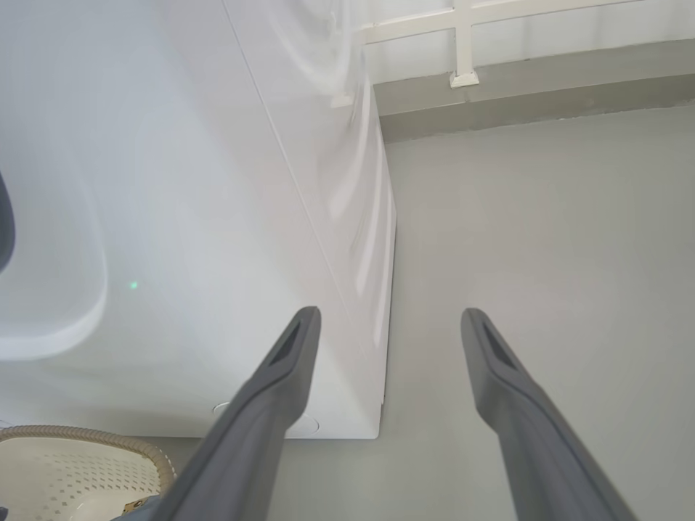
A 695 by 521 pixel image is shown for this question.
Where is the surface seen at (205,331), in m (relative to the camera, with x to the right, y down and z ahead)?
(-0.095, 0.048, 0.245)

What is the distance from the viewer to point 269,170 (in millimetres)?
178

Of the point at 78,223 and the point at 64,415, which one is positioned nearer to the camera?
the point at 78,223

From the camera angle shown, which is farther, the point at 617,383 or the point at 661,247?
the point at 661,247

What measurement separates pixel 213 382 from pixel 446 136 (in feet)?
2.34

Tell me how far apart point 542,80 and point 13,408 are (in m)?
1.05

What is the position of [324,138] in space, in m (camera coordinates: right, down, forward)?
(-0.017, -0.091, 0.266)

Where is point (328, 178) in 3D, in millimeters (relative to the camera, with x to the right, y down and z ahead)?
(-13, -61, 269)

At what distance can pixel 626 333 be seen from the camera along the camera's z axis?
15.27 inches

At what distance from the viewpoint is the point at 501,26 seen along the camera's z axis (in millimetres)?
771

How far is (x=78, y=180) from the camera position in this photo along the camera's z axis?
16.7 cm

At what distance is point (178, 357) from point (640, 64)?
0.99 meters

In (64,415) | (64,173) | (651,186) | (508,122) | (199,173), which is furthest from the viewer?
(508,122)

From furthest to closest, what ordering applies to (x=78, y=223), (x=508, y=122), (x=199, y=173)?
(x=508, y=122) > (x=78, y=223) > (x=199, y=173)

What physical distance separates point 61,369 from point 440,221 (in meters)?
0.54

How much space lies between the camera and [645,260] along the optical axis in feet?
1.46

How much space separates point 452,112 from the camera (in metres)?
0.76

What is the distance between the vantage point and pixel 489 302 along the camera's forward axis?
18.61 inches

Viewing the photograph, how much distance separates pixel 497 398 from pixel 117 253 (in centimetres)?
20.2

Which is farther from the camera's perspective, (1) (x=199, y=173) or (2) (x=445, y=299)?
(2) (x=445, y=299)

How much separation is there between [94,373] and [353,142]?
31.5cm

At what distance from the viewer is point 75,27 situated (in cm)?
11.9

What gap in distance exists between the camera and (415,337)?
0.47 m
